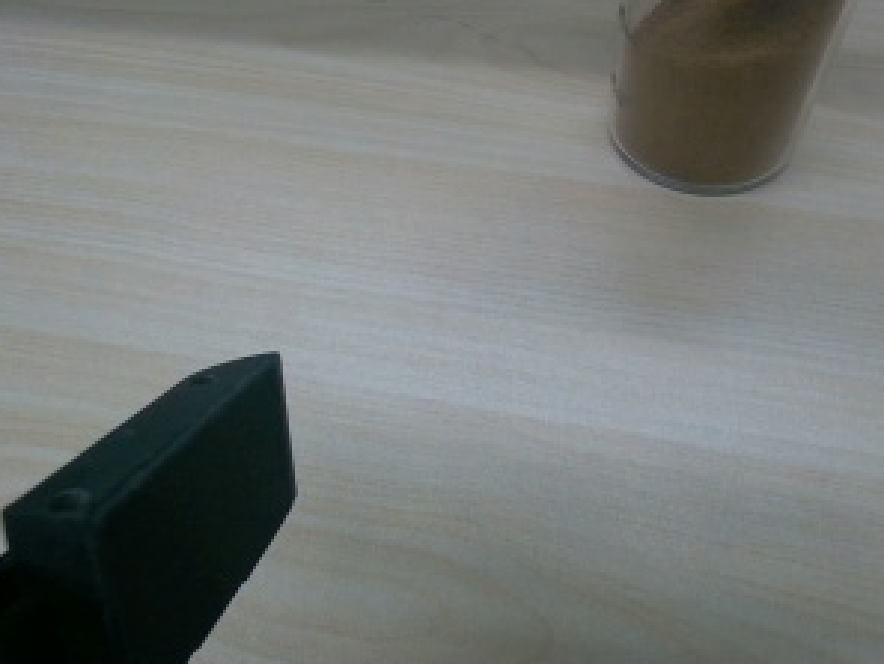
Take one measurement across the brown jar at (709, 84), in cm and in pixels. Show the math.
Actual span ~ 5.5 cm
Edges: (614, 84), (817, 84)
Span in pixels = 817 - 614 = 203 px
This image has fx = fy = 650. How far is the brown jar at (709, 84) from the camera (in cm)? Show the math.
Distance from the camera = focal length * actual span / span in pixels = 650 * 5.5 / 203 = 17.6 cm
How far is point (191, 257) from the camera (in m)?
0.18
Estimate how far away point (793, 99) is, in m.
0.17
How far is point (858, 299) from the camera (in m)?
0.17
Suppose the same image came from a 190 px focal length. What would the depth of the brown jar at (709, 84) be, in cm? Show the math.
Distance from the camera = focal length * actual span / span in pixels = 190 * 5.5 / 203 = 5.1 cm
